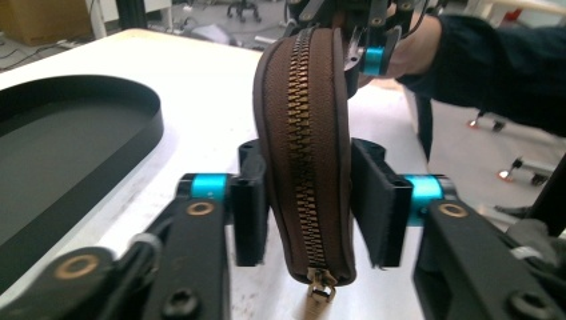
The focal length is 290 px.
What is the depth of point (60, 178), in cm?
24.2
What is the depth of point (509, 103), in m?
0.339
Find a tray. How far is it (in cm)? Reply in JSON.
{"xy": [82, 123], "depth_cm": 30.5}
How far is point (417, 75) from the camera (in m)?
0.333
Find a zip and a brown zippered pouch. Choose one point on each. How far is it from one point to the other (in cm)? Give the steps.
Zip: pixel (299, 140), depth ~ 8.6 cm
Brown zippered pouch: pixel (299, 83), depth ~ 8.5 cm
Difference in the image plane ~ 1.7 cm
Depth difference = 8.6 - 8.5 = 0.1 cm
Straight-line distance = sqrt(difference in the image plane**2 + depth difference**2) = sqrt(1.7**2 + 0.1**2) = 1.7 cm
